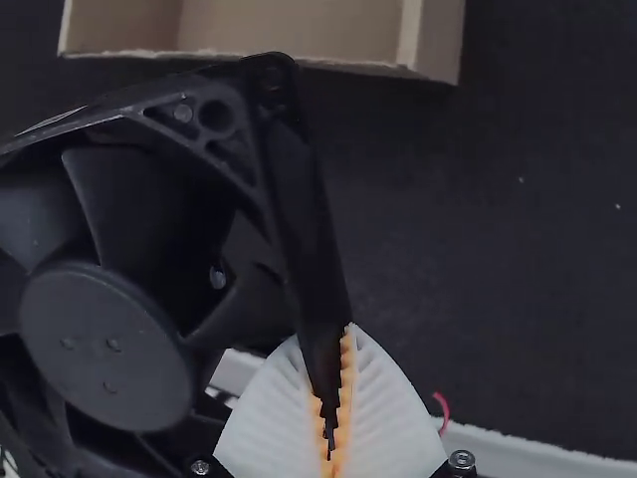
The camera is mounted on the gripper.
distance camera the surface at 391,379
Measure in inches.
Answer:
4.8 in
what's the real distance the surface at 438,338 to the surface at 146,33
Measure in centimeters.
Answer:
23.6 cm
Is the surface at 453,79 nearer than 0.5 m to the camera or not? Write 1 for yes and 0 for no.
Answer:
1
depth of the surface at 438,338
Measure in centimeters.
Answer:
28.2 cm
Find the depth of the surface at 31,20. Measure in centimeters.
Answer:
36.0 cm
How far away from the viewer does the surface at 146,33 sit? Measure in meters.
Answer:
0.278 m
